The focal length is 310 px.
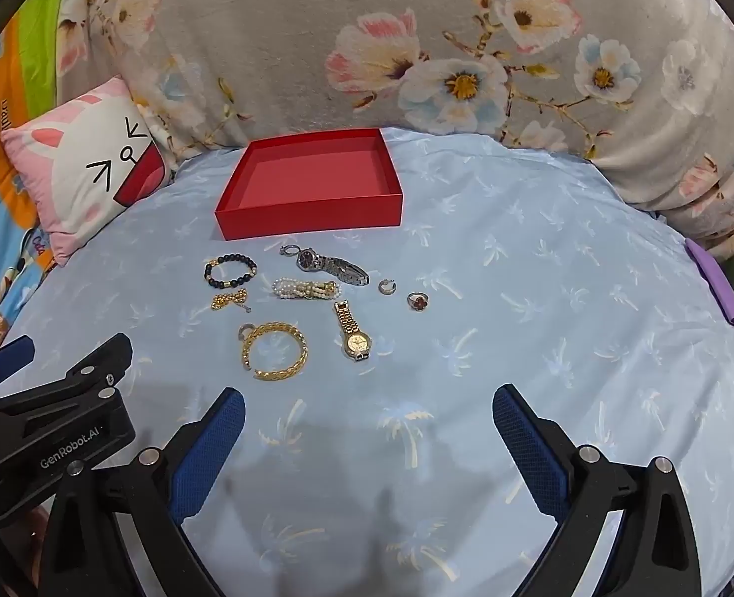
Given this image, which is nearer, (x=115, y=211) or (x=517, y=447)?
(x=517, y=447)

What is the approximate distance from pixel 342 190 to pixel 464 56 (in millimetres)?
358

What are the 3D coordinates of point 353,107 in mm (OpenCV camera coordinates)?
(-28, -391, 546)

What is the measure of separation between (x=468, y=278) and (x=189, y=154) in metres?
0.700

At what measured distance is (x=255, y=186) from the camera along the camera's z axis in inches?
18.73

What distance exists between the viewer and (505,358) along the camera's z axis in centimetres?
25.3

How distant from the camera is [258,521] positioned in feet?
0.530

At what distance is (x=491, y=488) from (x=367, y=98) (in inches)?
25.46

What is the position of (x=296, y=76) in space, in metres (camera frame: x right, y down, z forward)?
(-0.141, -0.441, 0.484)

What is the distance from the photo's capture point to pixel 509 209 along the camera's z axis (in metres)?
0.412

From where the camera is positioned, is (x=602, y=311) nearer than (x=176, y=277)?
Yes

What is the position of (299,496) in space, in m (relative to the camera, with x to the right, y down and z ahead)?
(-0.047, 0.136, 0.177)

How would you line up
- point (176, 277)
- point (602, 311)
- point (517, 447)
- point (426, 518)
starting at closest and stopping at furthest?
1. point (517, 447)
2. point (426, 518)
3. point (602, 311)
4. point (176, 277)

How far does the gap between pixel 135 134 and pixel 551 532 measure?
0.907 metres

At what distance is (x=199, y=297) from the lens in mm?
311

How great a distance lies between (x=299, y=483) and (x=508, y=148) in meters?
0.713

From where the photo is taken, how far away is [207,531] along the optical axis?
151 mm

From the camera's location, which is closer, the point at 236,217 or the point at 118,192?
the point at 236,217

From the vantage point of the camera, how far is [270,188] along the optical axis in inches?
18.43

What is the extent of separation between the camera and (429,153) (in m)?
0.518

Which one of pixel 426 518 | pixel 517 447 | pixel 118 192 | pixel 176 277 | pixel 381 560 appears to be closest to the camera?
pixel 517 447

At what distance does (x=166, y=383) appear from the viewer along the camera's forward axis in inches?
9.21

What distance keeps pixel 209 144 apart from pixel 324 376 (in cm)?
65.7
